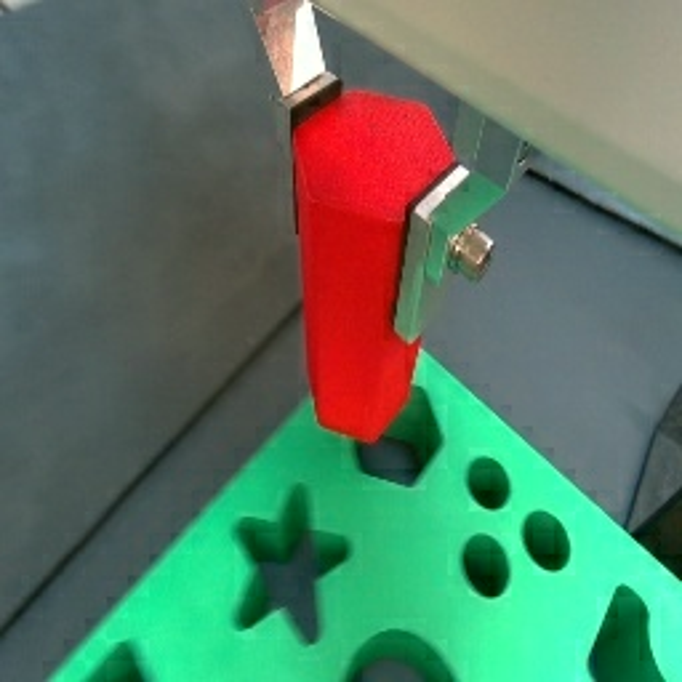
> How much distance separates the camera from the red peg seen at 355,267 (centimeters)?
Close to 12.0 centimeters.
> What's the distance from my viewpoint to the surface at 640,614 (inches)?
Looks like 7.2 inches.
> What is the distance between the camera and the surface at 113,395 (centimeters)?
It's 26.1 centimeters away.
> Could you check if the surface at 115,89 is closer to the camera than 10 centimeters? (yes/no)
no
